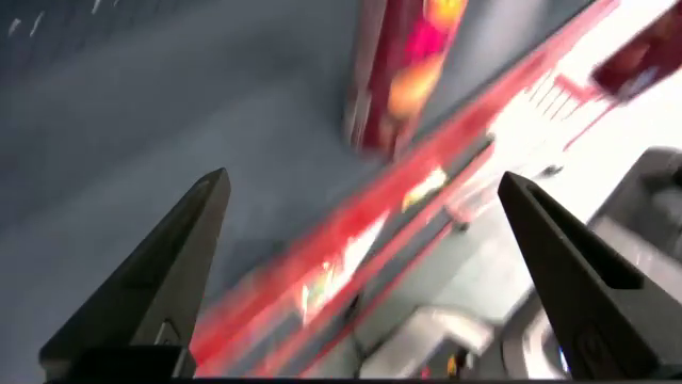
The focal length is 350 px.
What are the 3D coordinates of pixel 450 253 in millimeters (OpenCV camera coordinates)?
(402, 206, 1286)

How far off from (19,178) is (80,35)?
156 mm

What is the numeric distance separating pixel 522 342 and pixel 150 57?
1.659 ft

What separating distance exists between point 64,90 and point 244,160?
194mm

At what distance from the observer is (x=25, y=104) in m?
0.315

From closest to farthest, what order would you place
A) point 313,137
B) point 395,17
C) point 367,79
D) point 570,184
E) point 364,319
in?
point 395,17 < point 367,79 < point 313,137 < point 364,319 < point 570,184

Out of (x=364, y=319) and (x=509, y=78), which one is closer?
(x=509, y=78)

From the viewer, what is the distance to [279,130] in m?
0.319

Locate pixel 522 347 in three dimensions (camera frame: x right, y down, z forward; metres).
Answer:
(0.201, 0.166, 0.383)

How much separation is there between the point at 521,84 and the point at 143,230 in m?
0.407

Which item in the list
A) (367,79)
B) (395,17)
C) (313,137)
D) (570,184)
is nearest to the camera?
(395,17)

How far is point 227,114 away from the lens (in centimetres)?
32.5

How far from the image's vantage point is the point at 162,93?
0.333 meters

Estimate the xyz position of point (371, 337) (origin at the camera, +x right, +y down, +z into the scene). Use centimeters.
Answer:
(9.6, 44.9, 111.3)

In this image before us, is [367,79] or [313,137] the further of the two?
[313,137]

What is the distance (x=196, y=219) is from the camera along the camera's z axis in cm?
10.0

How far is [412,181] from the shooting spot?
1.062 feet

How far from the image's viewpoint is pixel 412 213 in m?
0.772

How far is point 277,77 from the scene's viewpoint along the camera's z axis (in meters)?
0.353

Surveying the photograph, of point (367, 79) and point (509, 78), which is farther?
point (509, 78)

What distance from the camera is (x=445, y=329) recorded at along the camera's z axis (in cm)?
94.7

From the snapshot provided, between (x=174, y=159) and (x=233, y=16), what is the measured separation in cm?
20.3

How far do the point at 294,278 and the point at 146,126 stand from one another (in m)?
0.195
